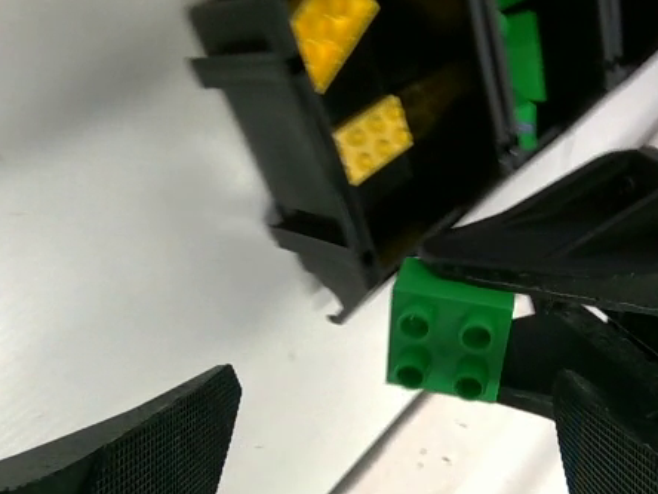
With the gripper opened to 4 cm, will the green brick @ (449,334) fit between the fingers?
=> yes
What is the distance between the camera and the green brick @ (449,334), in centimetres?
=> 15.0 cm
